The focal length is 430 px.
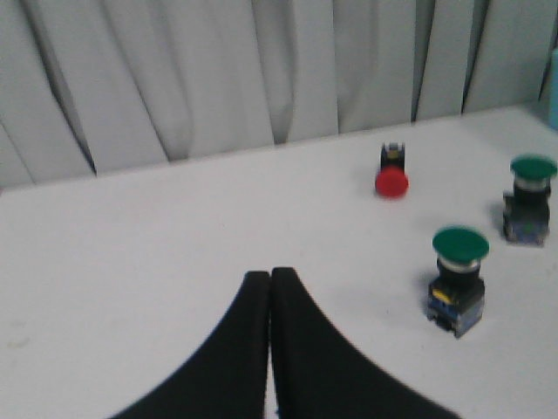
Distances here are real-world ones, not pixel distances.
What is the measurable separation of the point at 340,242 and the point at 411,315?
0.112 metres

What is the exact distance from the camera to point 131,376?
0.324 m

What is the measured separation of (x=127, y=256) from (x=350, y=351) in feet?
1.391

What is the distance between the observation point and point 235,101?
614mm

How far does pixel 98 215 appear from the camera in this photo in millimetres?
547

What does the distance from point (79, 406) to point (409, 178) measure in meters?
0.419

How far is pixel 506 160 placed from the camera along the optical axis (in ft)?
1.816

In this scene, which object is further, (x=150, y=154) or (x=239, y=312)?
(x=150, y=154)

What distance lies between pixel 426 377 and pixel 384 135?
0.424 metres

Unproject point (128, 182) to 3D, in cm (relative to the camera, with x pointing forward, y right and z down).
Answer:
(62.0, -21.8, -1.2)

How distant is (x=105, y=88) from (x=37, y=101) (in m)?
0.091

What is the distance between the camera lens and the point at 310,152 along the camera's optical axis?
0.640m

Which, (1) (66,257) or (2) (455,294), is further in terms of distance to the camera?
(1) (66,257)

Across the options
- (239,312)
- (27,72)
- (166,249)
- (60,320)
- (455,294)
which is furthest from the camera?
(27,72)

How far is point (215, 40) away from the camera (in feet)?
1.864

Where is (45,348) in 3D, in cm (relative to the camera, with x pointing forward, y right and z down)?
(35.6, -19.3, 13.1)

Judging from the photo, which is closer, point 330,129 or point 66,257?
point 66,257

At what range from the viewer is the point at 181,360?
0.333 metres

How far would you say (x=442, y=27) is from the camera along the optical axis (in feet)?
2.002

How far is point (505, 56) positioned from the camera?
2.121 feet

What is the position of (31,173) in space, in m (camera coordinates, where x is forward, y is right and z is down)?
(0.623, -0.358, -0.025)

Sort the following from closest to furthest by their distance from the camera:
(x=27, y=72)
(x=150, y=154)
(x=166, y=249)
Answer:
(x=166, y=249), (x=27, y=72), (x=150, y=154)
